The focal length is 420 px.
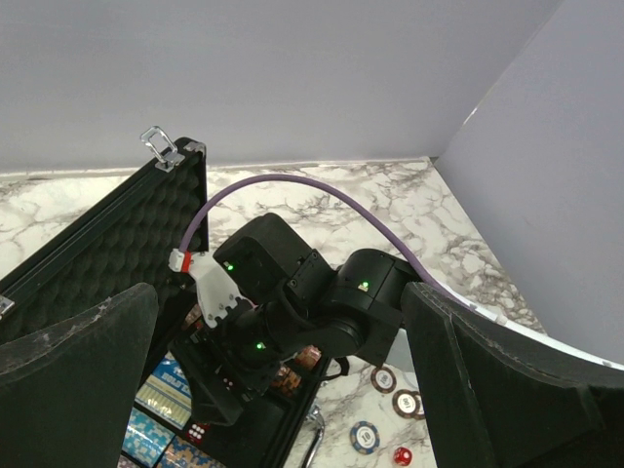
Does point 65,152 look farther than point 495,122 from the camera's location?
No

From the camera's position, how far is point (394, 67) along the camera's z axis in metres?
0.730

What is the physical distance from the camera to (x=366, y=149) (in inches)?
35.10

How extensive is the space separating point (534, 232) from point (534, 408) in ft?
2.836

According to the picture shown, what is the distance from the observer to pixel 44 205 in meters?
0.593

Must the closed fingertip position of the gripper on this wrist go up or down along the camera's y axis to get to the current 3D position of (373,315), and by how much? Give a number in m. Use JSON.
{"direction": "down", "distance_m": 0.039}

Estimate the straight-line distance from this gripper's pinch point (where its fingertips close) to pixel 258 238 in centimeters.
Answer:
18.6

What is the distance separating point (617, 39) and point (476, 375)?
2.666 feet

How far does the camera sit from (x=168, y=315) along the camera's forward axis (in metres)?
0.518

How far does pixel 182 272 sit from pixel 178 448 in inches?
7.37

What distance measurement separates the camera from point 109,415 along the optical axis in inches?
4.28

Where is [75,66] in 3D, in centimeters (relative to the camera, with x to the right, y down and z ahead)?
(-29.5, -20.9, 51.7)

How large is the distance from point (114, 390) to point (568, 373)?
0.106 meters

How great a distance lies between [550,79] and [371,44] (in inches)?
14.07

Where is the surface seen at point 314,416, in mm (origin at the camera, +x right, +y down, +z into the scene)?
(3, 238, 545)

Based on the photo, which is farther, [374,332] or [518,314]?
[518,314]

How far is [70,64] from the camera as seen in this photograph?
51.3 centimetres

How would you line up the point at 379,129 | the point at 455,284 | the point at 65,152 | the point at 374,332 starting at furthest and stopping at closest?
the point at 379,129
the point at 455,284
the point at 65,152
the point at 374,332

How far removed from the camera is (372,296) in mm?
317

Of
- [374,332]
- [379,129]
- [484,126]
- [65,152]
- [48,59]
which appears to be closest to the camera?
[374,332]

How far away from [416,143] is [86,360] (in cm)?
92.7

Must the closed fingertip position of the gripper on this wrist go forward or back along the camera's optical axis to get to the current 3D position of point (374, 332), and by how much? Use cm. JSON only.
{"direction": "forward", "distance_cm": 16.6}

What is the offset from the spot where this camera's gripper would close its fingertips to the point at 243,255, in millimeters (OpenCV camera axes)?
(-45, -3, 190)

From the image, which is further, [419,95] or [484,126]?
[484,126]

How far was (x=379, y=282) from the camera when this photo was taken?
0.326 m

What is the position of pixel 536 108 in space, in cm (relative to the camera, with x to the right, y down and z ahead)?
(42.6, -23.7, 80.7)

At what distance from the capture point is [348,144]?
85.2 cm
